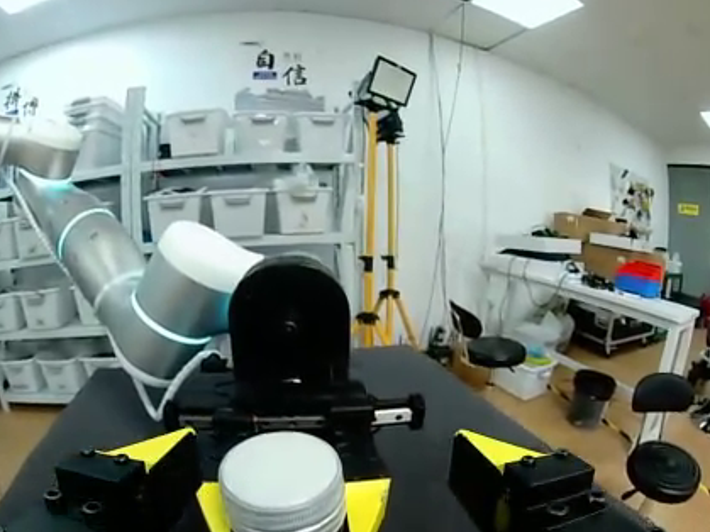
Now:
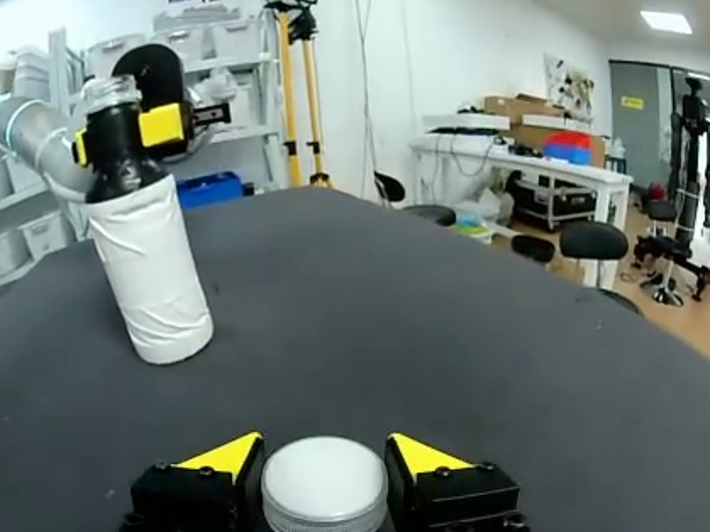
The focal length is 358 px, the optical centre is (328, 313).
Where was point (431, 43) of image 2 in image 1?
[507, 154]
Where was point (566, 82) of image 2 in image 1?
[629, 193]
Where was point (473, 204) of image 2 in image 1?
[535, 327]
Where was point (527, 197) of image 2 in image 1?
[587, 319]
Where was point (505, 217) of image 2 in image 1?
[564, 342]
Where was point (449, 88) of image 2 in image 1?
[520, 203]
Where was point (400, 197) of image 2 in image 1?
[477, 333]
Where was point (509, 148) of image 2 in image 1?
[582, 278]
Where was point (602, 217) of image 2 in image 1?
[669, 361]
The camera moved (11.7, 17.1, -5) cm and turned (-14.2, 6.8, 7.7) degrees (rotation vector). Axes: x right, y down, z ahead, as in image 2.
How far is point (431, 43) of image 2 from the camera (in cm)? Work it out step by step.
In image 1: (507, 154)
Lens distortion: too large to triangulate
Depth ≈ 222.8 cm
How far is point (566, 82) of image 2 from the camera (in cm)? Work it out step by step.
In image 1: (629, 193)
Lens distortion: too large to triangulate
Depth ≈ 289.7 cm
